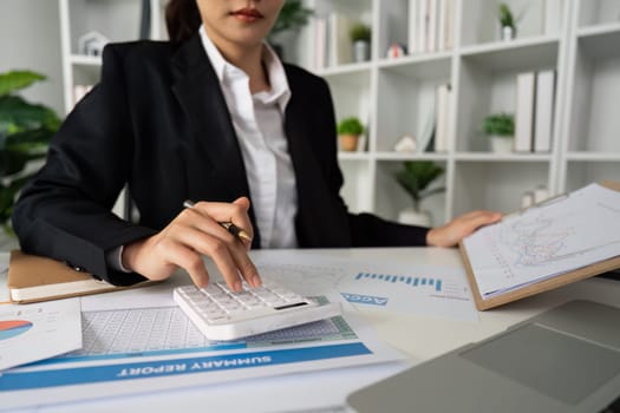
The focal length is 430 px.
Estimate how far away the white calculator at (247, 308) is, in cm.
42.7
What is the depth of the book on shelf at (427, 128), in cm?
181.0
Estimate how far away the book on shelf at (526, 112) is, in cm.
151.7
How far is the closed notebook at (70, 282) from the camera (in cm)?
53.3
